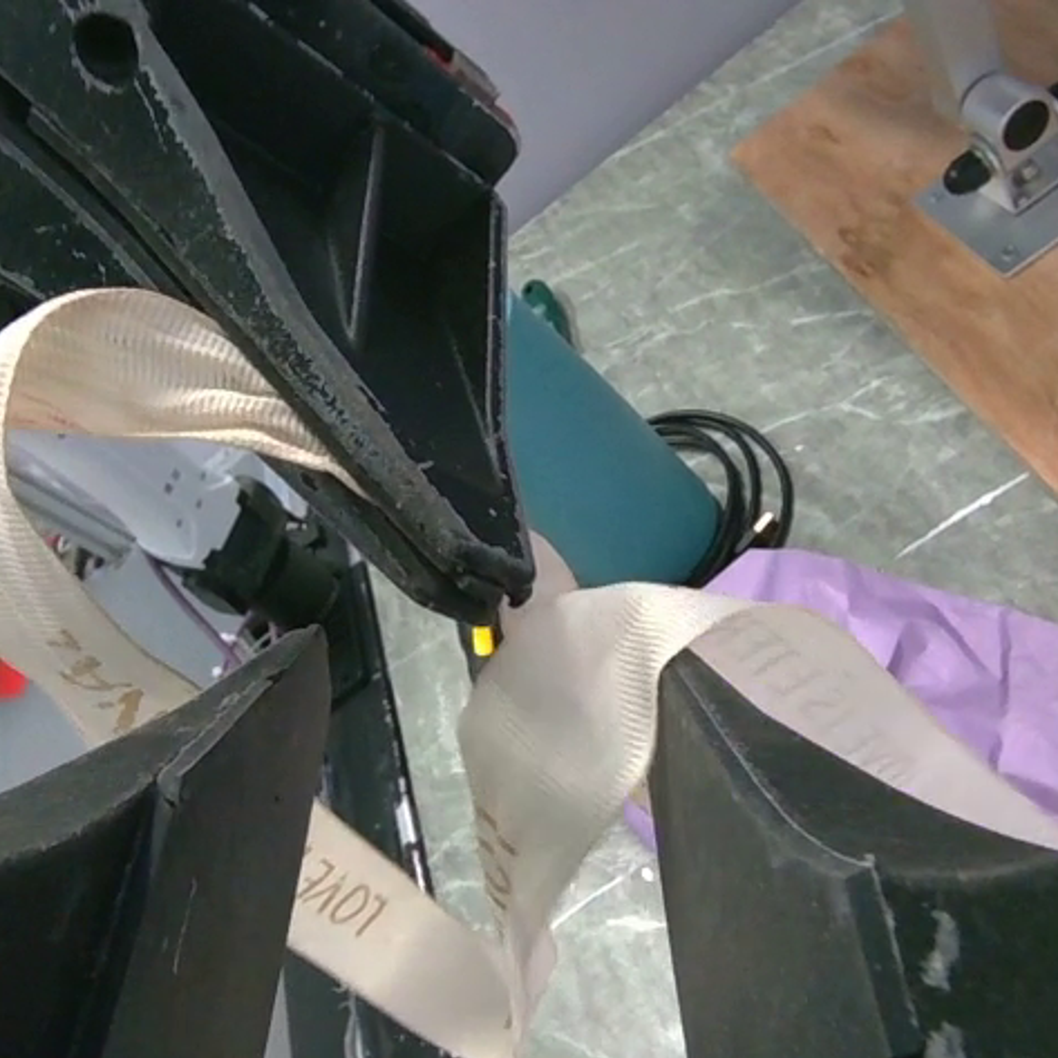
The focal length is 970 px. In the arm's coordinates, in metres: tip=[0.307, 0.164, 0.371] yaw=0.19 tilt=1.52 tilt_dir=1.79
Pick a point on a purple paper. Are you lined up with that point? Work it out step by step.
Purple paper: at (1023, 683)
Where the gripper would land, going straight down: (1008, 1025)
Error right in the picture ~ 0.050 m
Error up in the picture ~ 0.120 m
Picture right, in the arm's axes = (cos(yaw), sin(yaw)) = (cos(0.19), sin(0.19)) = (0.982, 0.189)
Picture up, in the arm's axes = (-sin(yaw), cos(yaw)) = (-0.189, 0.982)
Move = error right * picture right + error up * picture up = 0.050 * (0.982, 0.189) + 0.120 * (-0.189, 0.982) = (0.026, 0.127) m
New position = tip + move = (0.307, 0.164) + (0.026, 0.127) = (0.333, 0.291) m
Distance to move = sqrt(0.026**2 + 0.127**2) = 0.130 m
Lined up (within 0.02 m)? 0.130 >= 0.02, so no
